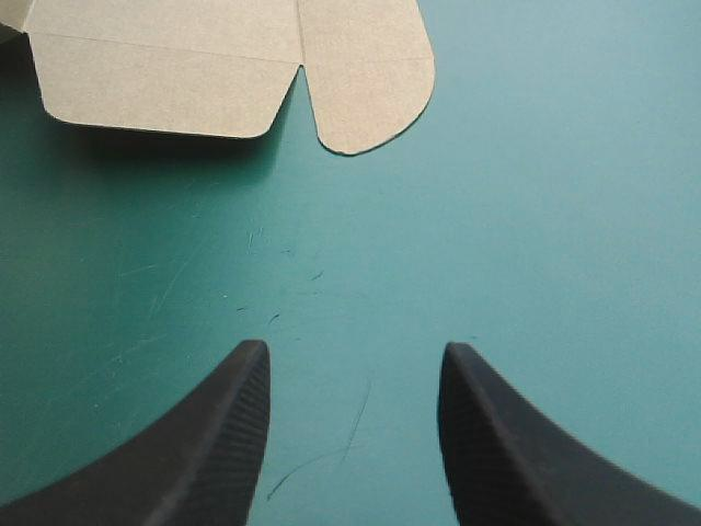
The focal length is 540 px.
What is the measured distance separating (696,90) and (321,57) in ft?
0.905

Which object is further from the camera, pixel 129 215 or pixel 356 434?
pixel 129 215

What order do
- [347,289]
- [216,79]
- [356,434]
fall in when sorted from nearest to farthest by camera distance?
[356,434], [347,289], [216,79]

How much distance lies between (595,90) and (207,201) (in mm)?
285

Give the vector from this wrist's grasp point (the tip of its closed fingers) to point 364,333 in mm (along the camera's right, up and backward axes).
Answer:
(6, -17, -156)

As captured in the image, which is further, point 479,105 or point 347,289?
point 479,105

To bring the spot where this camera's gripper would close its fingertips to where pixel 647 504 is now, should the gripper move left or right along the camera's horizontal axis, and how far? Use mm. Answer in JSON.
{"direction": "right", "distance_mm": 34}

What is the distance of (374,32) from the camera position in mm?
426

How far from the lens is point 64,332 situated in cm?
27.2

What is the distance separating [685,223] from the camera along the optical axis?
32.8 centimetres

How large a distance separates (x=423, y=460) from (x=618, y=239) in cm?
17.6

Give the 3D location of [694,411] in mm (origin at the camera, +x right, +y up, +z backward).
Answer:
(166, -83, -262)

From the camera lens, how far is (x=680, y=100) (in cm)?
39.3

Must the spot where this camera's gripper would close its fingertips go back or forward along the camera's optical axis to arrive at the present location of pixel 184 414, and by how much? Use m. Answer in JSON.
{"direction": "back", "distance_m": 0.036}

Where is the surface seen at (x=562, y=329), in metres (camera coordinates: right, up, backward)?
(0.111, -0.048, -0.284)

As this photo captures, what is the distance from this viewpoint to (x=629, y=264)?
0.309 meters

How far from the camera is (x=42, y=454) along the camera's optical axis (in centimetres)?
23.9

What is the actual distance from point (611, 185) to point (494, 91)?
0.106 meters

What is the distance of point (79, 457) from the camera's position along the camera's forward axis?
23.9 centimetres

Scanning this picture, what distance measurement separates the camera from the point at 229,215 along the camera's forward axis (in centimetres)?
31.8

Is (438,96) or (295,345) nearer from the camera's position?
(295,345)

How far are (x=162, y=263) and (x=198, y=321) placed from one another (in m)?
0.043

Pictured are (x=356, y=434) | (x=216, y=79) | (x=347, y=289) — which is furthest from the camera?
(x=216, y=79)

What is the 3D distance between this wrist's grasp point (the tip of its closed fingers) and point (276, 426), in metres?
0.143

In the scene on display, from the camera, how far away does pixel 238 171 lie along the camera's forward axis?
13.31 inches

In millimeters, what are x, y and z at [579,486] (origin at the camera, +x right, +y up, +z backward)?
(29, -31, -69)

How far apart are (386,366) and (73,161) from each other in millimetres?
228
